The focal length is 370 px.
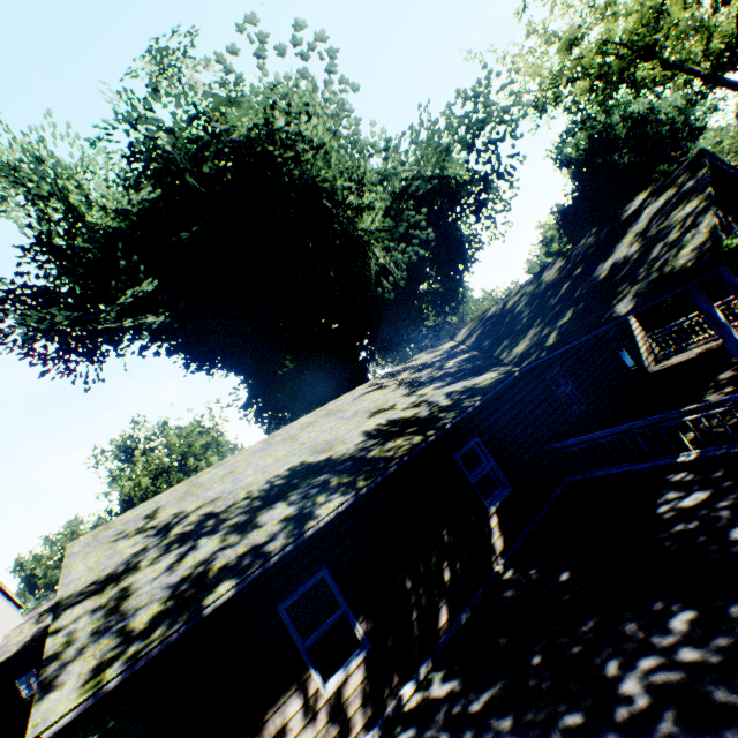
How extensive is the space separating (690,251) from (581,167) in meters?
77.6

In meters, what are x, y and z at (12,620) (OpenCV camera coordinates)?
(-29.61, 20.90, 30.61)

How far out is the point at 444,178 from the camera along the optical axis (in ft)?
69.7

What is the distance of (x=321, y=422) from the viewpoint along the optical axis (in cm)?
1155

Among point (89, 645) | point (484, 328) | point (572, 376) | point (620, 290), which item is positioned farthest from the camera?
point (484, 328)

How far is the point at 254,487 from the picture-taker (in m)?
8.21

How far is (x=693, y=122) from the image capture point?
6950cm

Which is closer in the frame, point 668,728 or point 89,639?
point 668,728

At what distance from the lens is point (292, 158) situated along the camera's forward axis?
50.3ft

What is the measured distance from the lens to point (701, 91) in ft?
110

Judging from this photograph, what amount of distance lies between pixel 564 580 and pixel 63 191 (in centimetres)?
2049

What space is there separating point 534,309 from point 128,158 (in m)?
19.8

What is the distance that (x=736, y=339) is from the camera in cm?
669

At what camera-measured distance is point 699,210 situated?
7641 mm

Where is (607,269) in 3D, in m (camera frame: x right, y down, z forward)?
(5.97, -2.50, 9.25)

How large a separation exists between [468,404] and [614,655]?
4623 millimetres

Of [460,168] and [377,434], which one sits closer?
[377,434]

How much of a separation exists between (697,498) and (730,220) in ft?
27.8

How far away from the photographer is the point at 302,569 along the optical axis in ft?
21.6

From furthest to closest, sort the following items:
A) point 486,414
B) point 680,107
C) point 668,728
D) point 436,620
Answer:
1. point 680,107
2. point 486,414
3. point 436,620
4. point 668,728

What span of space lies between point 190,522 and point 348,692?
4.24 meters

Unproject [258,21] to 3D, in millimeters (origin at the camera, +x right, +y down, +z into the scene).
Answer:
(-5661, -17872, 18969)

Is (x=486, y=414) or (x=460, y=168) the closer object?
(x=486, y=414)
